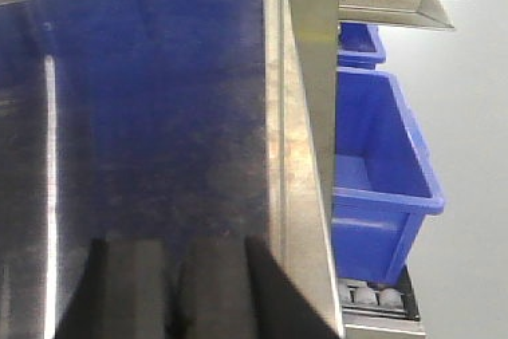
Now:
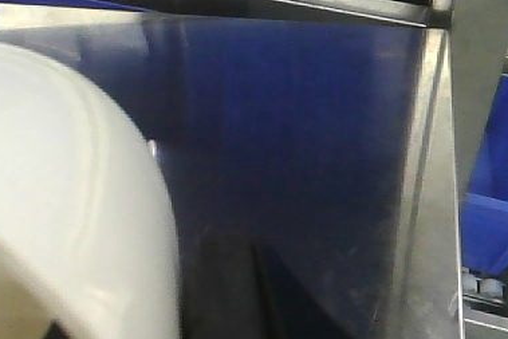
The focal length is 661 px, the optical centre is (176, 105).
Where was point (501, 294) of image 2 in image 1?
[401, 303]
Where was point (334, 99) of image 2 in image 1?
[178, 9]
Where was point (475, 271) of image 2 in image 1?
[372, 284]
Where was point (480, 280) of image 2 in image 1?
[378, 293]
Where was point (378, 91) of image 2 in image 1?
out of view
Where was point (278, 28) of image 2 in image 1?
out of view
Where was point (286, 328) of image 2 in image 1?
on the gripper
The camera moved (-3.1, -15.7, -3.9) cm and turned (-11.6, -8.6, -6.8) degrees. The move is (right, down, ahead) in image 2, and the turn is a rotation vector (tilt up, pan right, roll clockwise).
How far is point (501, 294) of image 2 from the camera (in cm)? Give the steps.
Same point in image 1: (401, 303)
Lens distortion: small
Without the rotation = (401, 303) rotated by (11.6, 8.6, 6.8) degrees = (487, 203)
Shift in y = 203 - 294 = -91 px
Pixels from centre = 203 - 105 = 98 px
Depth = (focal length * move down - pixels from centre * move ahead) / shift = (661 * (-15.7) - 98 * (-3.9)) / (-91) = (-10377.7 - (-382.2)) / (-91) = -9995.5 / (-91) = 109.8 cm
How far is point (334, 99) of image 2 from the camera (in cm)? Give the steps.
Same point in image 1: (178, 9)
Lens distortion: small
Without the rotation = (178, 9) rotated by (11.6, 8.6, 6.8) degrees = (301, -129)
Shift in y = -129 - 99 = -228 px
Pixels from centre = -129 - 105 = -234 px
Depth = (focal length * move down - pixels from centre * move ahead) / shift = (661 * (-15.7) - (-234) * (-3.9)) / (-228) = (-10377.7 - 912.6) / (-228) = -11290.3 / (-228) = 49.5 cm
